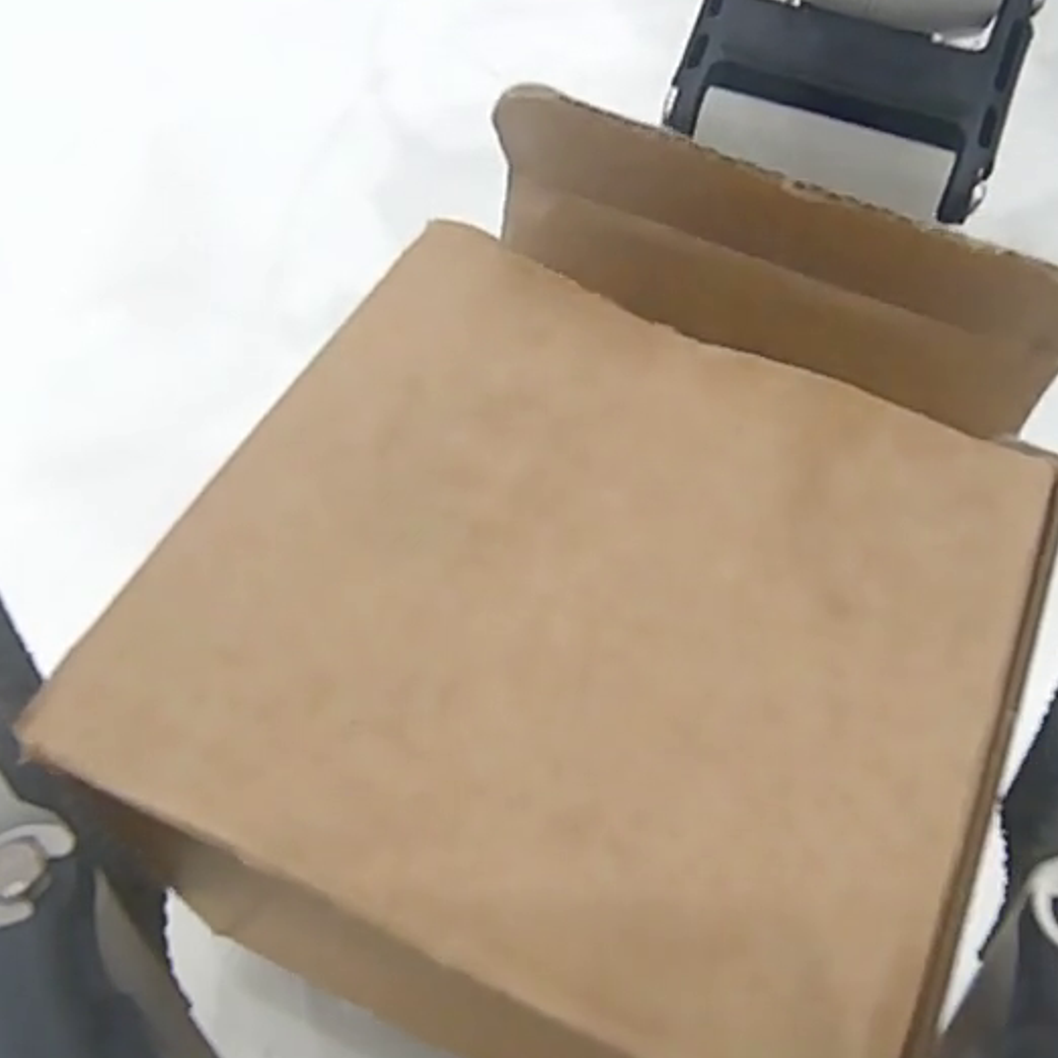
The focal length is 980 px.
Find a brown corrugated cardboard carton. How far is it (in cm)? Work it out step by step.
Pixel: (574, 686)
Endpoints: (208, 488), (999, 762)
Size in the image = sqrt((999 - 208)**2 + (762 - 488)**2) = 837 px
Physical size ~ 8.9 cm
Distance = focal length * physical size / size in the image = 980 * 8.9 / 837 = 10.4 cm
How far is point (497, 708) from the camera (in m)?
0.094
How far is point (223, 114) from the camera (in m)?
0.276
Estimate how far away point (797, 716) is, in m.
0.097
